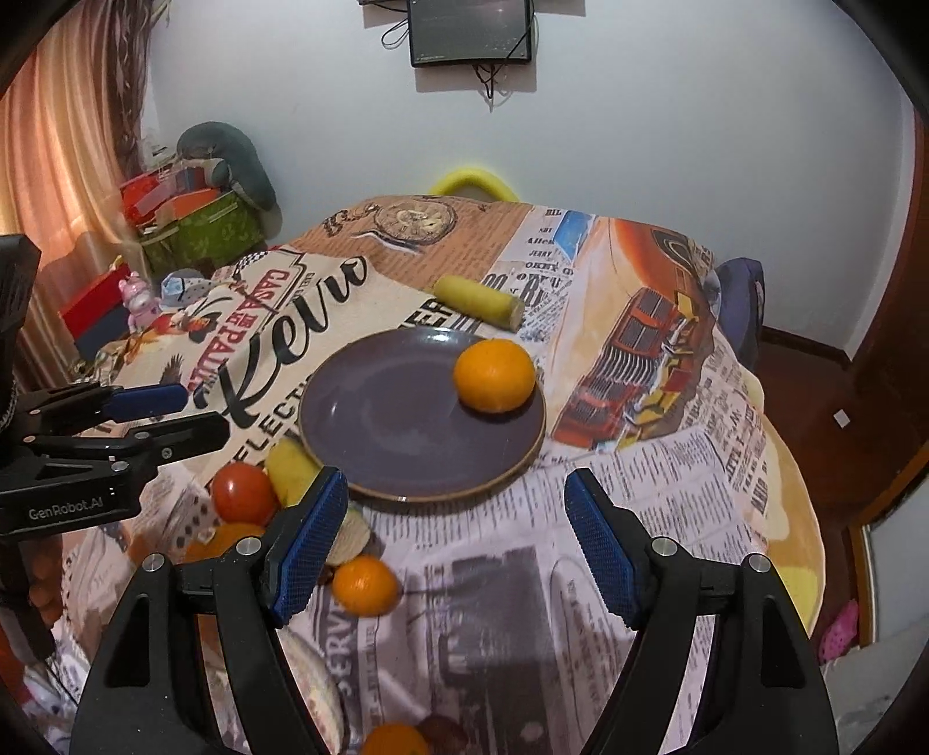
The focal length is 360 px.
Measured side to side, is the small orange located at 494,373 larger than 100 millimetres? True or false?
Answer: False.
how far apart the dark plate located at 382,415 and the small orange located at 494,373
Report lengths in millimeters.
Answer: 97
